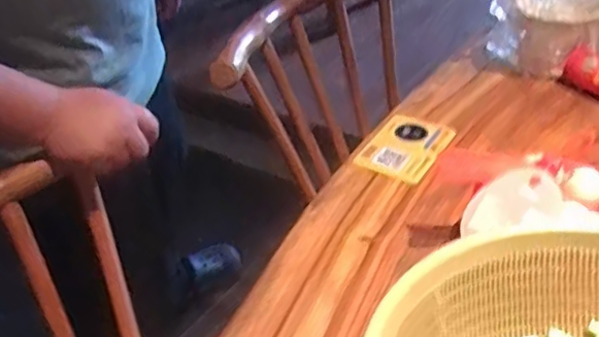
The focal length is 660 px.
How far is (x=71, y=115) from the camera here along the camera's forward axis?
0.682m

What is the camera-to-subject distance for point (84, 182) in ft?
2.349

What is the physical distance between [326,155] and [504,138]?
422 millimetres

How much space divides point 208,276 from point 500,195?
108.6 centimetres

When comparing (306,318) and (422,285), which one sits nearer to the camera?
(422,285)

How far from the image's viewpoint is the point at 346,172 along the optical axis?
0.830 meters

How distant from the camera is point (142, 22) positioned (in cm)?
88.5

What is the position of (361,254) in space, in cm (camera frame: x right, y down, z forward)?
(6.5, 9.1, 70.8)

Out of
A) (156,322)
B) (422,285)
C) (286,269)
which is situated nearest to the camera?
(422,285)

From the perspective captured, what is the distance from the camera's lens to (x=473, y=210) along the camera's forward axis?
0.628m

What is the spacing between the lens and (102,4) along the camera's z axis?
84.5 centimetres

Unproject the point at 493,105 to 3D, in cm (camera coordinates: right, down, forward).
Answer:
(26.8, -8.7, 93.1)

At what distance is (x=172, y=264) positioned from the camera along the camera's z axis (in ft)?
5.183

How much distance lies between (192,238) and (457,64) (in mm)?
853

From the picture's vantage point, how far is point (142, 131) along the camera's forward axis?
0.726 meters

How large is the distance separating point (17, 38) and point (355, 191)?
1.564ft

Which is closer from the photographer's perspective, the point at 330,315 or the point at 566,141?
the point at 330,315

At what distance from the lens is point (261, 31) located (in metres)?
1.008

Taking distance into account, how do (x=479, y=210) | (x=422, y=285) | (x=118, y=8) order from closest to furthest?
(x=422, y=285)
(x=479, y=210)
(x=118, y=8)

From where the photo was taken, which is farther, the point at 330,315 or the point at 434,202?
the point at 434,202

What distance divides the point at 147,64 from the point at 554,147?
0.551 meters

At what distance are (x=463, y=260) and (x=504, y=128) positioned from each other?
398mm

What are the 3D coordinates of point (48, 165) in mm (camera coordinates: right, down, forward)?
(-282, -3, 732)
